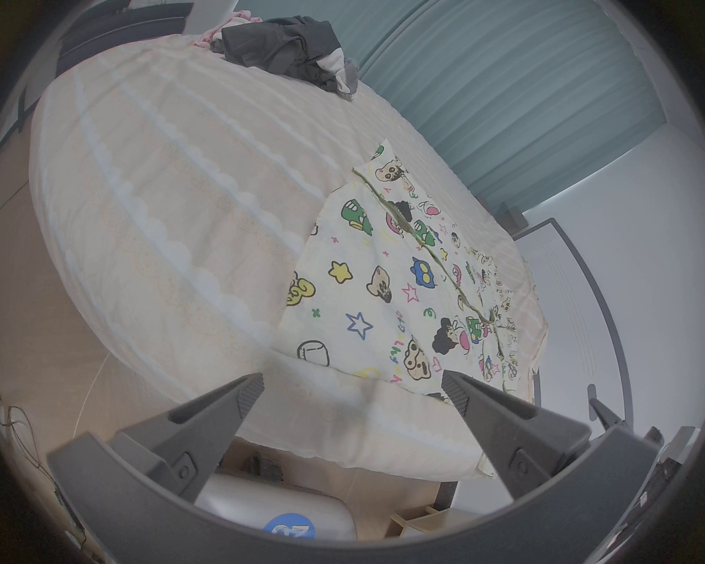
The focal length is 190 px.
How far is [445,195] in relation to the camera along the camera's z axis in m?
0.594

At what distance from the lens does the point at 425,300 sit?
24.3 centimetres

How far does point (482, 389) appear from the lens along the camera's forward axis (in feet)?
0.203

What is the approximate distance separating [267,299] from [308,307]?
0.032 m

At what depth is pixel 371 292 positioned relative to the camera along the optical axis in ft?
0.614

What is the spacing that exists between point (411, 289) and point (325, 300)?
0.411ft

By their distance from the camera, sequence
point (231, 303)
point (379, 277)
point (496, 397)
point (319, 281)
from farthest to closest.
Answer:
point (379, 277), point (319, 281), point (231, 303), point (496, 397)

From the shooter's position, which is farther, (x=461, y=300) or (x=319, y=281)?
(x=461, y=300)

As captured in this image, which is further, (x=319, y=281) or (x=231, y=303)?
(x=319, y=281)

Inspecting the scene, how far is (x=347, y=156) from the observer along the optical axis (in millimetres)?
286

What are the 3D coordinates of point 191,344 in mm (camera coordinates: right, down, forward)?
(-104, 40, 97)

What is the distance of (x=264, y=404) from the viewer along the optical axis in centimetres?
11.2

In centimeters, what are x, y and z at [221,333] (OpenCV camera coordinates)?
(-8.8, 3.5, 11.1)

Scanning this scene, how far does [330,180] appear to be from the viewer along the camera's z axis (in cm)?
23.4

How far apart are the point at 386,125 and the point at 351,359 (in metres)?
0.778

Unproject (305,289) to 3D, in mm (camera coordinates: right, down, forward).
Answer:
(-38, 6, 151)

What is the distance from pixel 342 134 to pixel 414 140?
2.122 feet

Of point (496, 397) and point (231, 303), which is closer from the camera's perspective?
point (496, 397)

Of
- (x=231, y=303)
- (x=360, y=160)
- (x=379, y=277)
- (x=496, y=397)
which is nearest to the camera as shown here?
(x=496, y=397)

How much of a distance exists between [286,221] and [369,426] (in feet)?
0.674

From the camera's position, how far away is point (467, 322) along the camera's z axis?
307 millimetres

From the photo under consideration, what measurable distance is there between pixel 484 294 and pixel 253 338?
19.54 inches

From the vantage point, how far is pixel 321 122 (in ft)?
0.969
